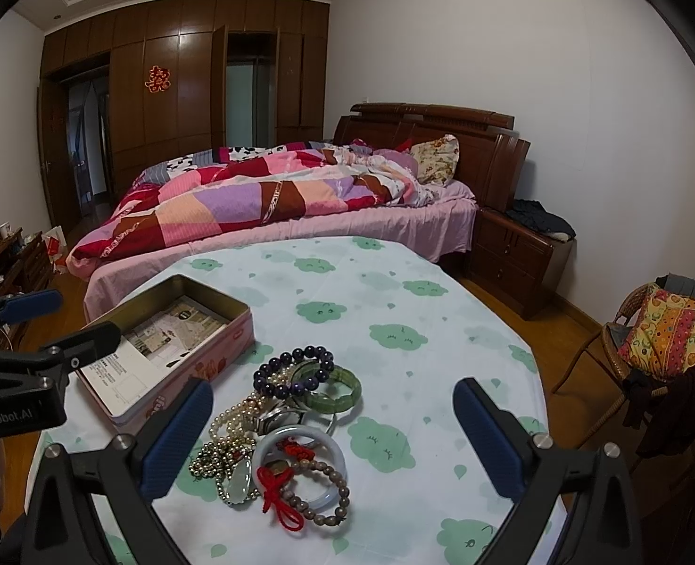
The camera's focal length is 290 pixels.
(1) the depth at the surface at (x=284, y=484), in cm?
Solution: 17.0
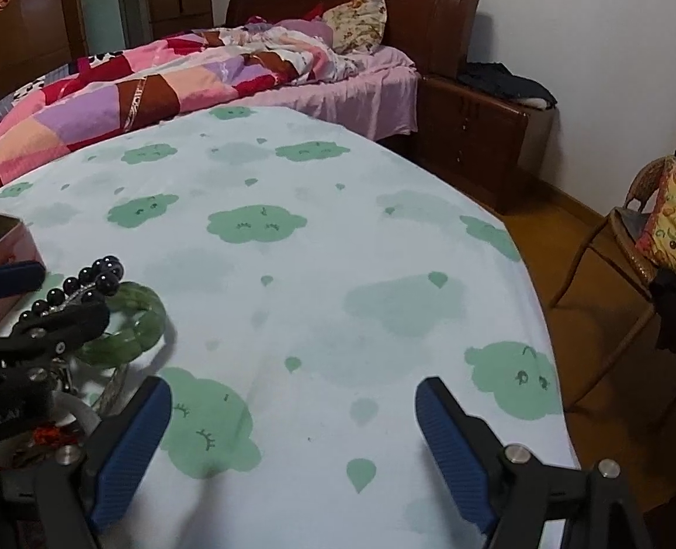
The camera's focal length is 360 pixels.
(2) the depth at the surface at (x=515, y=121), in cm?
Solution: 114.7
